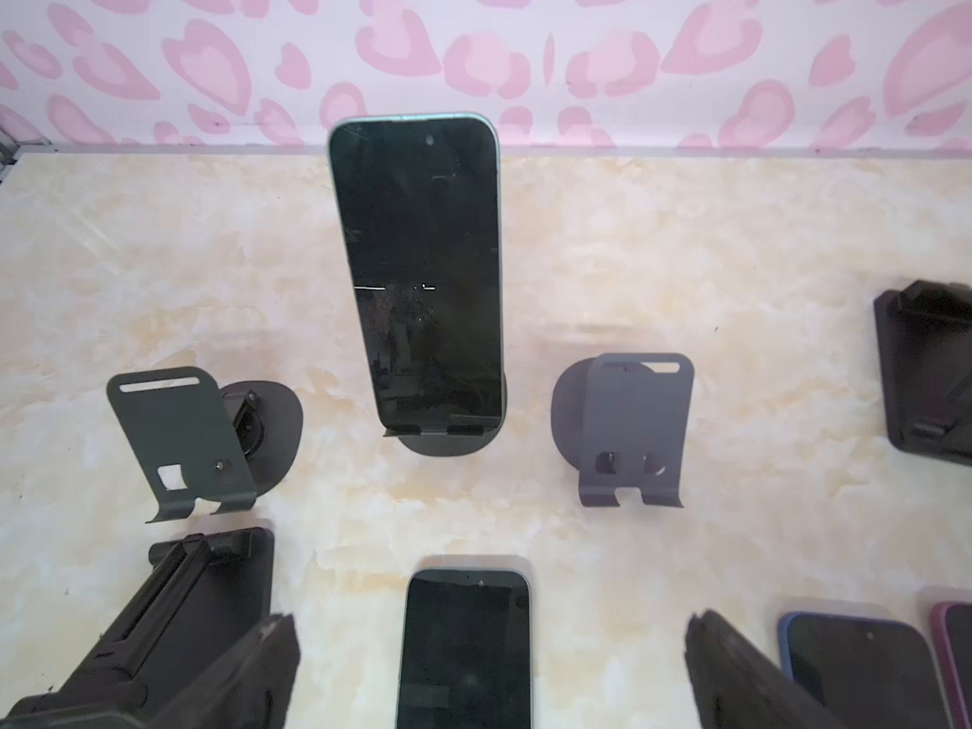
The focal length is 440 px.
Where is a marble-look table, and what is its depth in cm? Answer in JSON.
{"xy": [37, 283], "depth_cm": 37.6}
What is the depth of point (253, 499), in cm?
26.0
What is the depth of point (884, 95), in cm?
36.6
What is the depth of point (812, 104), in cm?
37.7
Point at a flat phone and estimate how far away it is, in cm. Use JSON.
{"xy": [462, 667], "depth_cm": 23.4}
